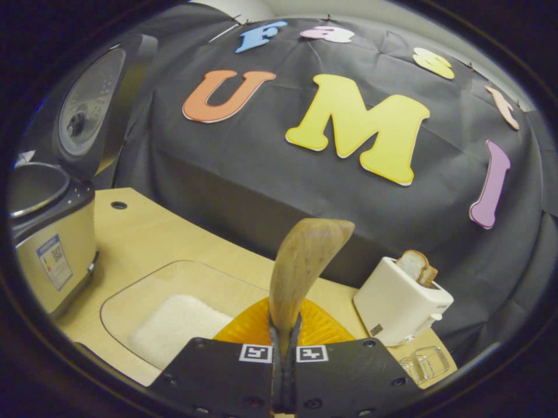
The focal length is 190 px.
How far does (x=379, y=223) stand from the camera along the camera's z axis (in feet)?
1.51

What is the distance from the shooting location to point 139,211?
52.4 centimetres

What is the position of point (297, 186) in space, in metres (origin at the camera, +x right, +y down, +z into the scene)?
(0.051, -0.072, 0.531)

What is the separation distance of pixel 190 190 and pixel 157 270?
438 mm

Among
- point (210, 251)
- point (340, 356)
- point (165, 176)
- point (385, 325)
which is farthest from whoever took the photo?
point (165, 176)

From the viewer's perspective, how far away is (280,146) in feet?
1.80

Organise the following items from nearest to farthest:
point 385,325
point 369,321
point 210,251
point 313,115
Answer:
point 385,325 < point 369,321 < point 210,251 < point 313,115

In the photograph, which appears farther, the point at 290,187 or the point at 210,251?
the point at 290,187

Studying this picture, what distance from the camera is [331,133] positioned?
1.633 ft

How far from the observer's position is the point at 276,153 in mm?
550

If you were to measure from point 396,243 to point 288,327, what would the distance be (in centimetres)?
48.0

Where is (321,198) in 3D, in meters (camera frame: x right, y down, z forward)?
(0.114, -0.033, 0.510)

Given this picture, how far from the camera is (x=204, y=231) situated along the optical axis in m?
0.55

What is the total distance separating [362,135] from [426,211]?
11.68 inches

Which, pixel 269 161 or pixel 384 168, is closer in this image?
pixel 384 168

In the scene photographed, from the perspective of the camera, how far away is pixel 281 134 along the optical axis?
54.7cm

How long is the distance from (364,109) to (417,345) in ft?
2.35

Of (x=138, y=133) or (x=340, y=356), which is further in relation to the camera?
(x=138, y=133)

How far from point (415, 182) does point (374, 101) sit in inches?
11.96

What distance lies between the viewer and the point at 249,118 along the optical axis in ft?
1.91

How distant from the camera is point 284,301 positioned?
9.0cm

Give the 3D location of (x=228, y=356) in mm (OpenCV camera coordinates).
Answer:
(-22, 69, 54)

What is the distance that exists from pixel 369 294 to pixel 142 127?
48.83 inches
